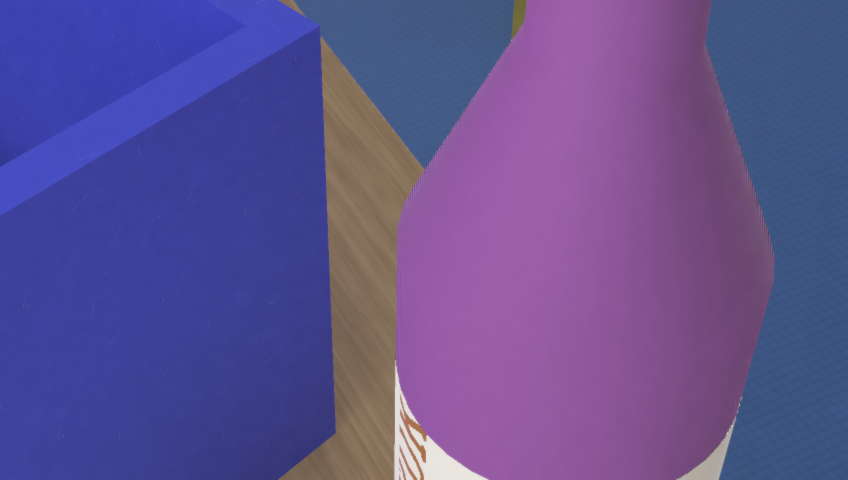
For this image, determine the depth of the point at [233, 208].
about 37.8 cm
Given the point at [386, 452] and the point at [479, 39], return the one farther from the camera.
the point at [479, 39]
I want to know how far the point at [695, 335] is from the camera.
about 26.4 cm
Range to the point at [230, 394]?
about 42.3 cm
